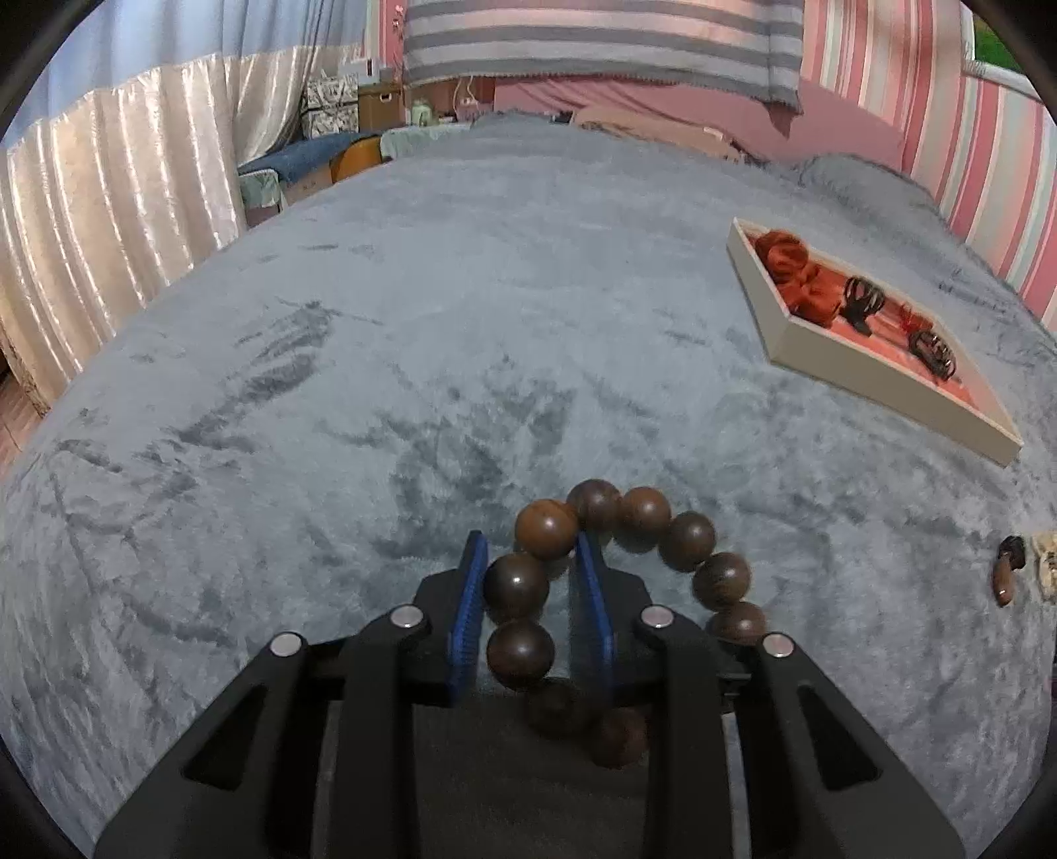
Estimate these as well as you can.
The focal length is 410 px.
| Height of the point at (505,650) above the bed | 1.5 cm |
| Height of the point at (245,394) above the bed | 0.0 cm |
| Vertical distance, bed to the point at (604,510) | 1.6 cm |
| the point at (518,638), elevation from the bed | 1.7 cm |
